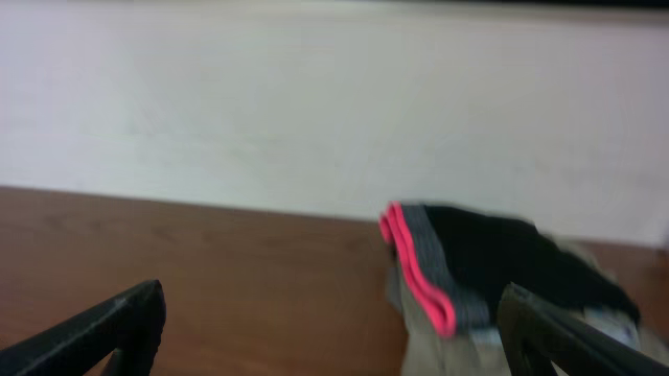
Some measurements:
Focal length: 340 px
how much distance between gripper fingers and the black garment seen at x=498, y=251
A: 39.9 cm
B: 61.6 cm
A

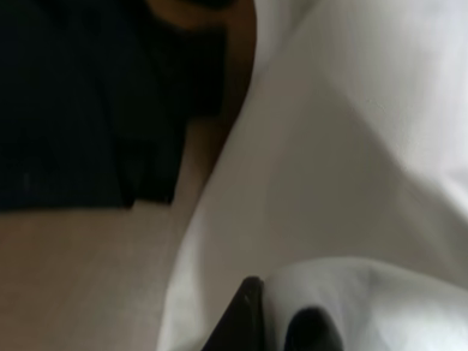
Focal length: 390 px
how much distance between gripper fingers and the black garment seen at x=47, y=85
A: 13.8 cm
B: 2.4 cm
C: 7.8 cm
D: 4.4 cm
A

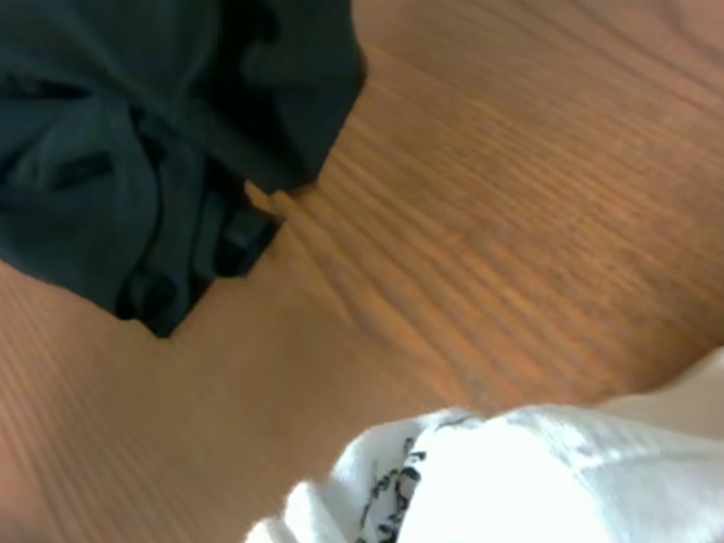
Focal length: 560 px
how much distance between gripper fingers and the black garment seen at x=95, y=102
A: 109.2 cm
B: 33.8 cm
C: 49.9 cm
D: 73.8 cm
B

